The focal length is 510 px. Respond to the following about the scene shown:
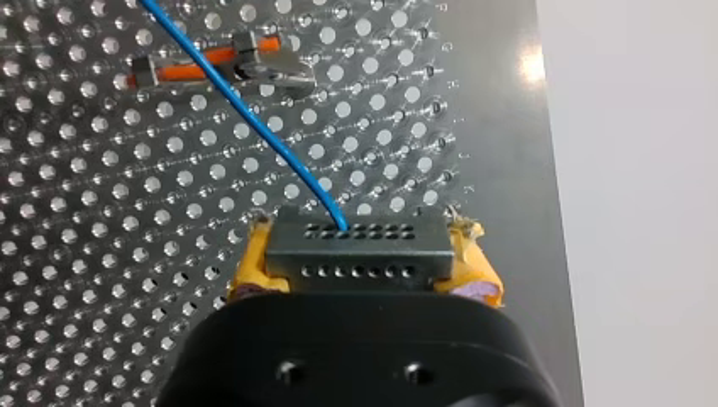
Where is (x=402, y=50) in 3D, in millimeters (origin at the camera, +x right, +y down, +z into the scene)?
(25, -101, 307)

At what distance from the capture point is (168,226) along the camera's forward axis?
1.022 feet

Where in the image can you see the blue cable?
(249, 114)

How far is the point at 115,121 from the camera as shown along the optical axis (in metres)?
0.298

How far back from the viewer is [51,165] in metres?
0.304

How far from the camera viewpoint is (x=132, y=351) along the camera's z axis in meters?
0.332

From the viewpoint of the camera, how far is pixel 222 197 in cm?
30.8

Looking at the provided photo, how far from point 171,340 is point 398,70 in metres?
0.224

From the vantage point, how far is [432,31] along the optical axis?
0.304 m

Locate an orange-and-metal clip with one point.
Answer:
(180, 72)

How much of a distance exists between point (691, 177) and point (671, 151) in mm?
23

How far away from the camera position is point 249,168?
30.4 cm

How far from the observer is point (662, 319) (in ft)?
1.159

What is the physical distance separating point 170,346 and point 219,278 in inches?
2.29

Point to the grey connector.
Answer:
[356,251]

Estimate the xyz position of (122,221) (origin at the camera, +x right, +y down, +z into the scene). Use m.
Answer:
(-0.145, 0.002, 0.311)

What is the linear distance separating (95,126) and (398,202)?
18.6 centimetres
